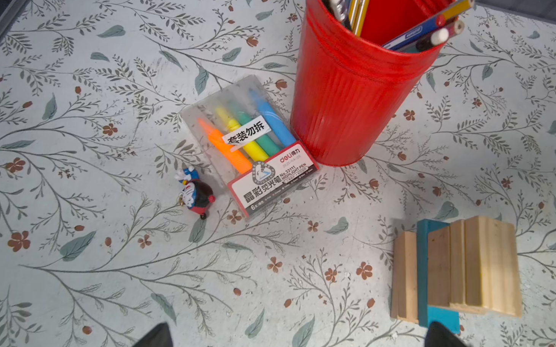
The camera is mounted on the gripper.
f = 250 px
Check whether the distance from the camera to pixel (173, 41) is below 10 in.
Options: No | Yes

No

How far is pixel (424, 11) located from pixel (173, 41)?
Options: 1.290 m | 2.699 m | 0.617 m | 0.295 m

0.295 m

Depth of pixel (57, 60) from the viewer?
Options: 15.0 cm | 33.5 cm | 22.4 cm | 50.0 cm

33.5 cm

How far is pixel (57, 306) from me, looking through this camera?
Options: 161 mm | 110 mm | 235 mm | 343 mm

235 mm

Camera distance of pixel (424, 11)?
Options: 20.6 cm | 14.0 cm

20.6 cm

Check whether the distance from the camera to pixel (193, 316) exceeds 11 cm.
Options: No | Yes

Yes

